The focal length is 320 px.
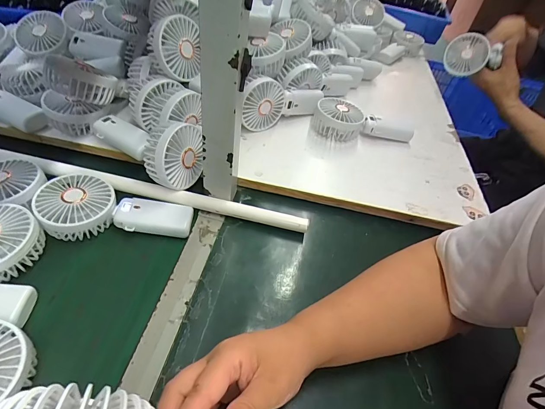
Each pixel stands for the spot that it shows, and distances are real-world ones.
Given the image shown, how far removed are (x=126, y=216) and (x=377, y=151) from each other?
0.422m

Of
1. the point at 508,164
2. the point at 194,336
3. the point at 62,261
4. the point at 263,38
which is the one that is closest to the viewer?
the point at 194,336

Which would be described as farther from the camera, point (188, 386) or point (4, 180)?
point (4, 180)

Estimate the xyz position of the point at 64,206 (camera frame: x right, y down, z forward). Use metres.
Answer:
(-0.246, 0.002, 0.381)

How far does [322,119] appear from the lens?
0.556 m

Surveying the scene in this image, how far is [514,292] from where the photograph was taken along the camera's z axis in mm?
266

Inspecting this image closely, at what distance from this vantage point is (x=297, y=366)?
25.4 centimetres

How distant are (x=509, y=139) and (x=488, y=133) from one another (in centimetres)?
42.6

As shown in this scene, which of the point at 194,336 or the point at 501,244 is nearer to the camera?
the point at 501,244

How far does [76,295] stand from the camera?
360 mm

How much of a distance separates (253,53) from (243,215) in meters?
0.267

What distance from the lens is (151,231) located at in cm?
41.0

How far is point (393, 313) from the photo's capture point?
308 mm

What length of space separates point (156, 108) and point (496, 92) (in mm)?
716

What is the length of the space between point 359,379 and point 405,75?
0.751m

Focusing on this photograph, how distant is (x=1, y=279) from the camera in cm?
34.2

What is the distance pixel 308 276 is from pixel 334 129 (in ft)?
0.909

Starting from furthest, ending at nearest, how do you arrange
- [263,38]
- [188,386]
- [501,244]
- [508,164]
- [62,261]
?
[508,164] → [263,38] → [62,261] → [501,244] → [188,386]

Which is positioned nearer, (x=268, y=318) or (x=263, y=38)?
(x=268, y=318)

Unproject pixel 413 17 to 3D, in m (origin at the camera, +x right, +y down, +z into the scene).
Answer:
(0.421, -0.560, 0.965)

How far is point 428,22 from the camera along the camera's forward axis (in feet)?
3.233

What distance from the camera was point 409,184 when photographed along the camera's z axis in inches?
20.41

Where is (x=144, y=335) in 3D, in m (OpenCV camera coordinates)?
(-0.130, 0.134, 0.329)
